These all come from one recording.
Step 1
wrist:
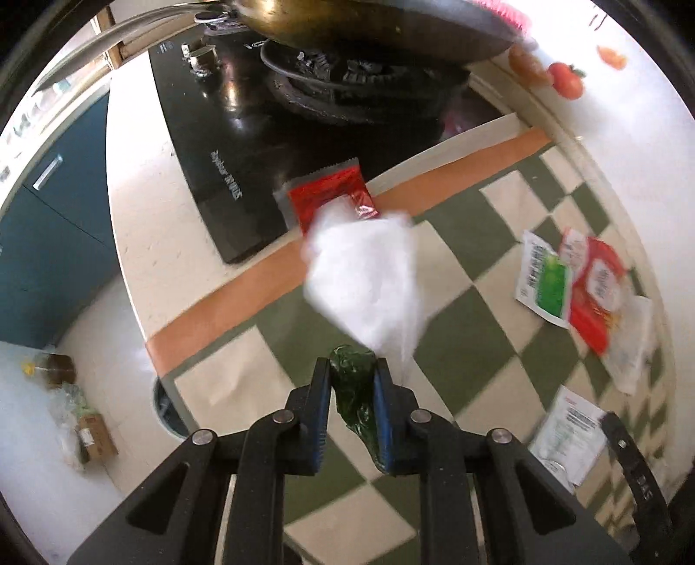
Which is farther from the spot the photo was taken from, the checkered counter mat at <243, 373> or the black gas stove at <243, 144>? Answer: the black gas stove
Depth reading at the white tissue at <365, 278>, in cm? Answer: 14.4 cm
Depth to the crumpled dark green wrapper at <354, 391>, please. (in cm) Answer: 10.9 cm
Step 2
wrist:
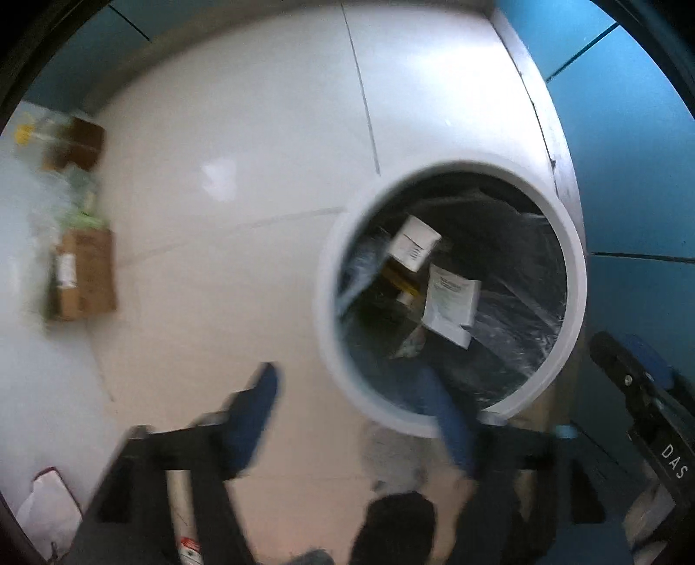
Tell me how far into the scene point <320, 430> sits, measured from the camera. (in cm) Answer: 22.0 cm
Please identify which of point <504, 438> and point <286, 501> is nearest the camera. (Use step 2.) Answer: point <504, 438>
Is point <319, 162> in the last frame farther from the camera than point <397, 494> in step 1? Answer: yes
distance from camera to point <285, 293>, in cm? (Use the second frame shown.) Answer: 21.3 cm
